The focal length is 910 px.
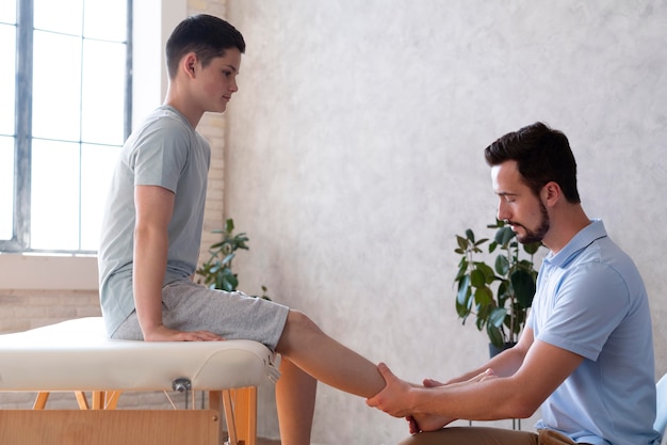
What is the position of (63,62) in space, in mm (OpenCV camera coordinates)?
(-1510, -893, 5094)

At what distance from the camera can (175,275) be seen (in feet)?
7.42

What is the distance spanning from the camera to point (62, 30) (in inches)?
201

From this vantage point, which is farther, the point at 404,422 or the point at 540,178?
the point at 404,422

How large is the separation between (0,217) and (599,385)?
378 centimetres

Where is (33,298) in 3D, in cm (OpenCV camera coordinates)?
(-151, 38, 460)

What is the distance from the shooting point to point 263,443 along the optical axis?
482 centimetres

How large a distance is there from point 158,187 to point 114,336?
1.24 feet

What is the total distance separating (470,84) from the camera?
397cm

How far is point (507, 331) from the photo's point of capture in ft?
12.3

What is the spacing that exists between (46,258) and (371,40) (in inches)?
77.9

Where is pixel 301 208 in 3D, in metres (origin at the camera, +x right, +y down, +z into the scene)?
(-0.17, -0.07, 4.81)

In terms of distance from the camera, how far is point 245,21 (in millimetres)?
5199

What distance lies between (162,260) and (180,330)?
0.17 meters

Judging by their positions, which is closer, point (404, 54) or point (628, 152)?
point (628, 152)

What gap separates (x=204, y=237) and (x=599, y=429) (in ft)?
11.9

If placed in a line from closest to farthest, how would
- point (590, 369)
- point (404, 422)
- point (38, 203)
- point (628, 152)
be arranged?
point (590, 369)
point (628, 152)
point (404, 422)
point (38, 203)

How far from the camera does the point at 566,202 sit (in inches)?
79.4

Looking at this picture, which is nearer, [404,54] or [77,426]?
[77,426]

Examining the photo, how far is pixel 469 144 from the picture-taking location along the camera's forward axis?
3.95 metres

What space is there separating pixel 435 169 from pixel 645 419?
232 cm

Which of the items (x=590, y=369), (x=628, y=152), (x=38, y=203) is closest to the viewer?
(x=590, y=369)

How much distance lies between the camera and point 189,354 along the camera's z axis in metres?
1.89
